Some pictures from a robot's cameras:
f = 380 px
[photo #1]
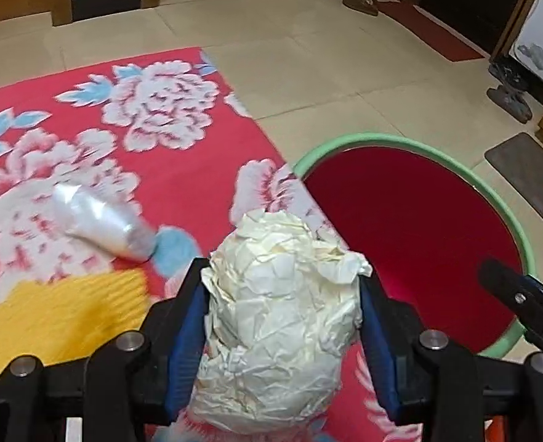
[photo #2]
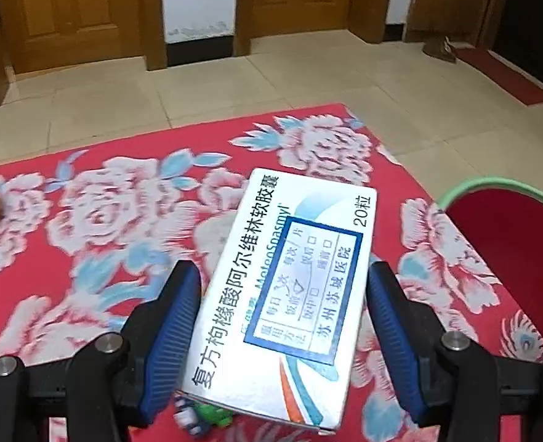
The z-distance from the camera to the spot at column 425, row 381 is 7.1 centimetres.
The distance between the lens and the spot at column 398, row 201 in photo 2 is 36.0 centimetres.
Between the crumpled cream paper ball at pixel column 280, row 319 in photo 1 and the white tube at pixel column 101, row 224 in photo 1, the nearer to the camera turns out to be the crumpled cream paper ball.
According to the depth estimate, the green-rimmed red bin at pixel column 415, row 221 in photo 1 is 42.3 centimetres from the camera.
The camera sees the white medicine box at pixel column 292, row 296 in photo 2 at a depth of 11.3 centimetres.
